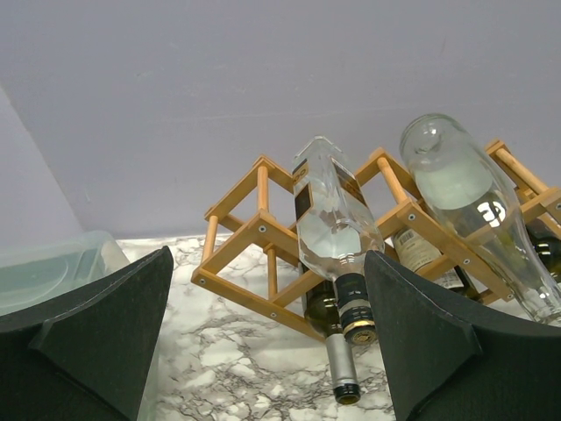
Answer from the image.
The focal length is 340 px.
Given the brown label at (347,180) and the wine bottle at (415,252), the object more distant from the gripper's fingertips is the wine bottle.
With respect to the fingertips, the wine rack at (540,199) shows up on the right side of the frame.
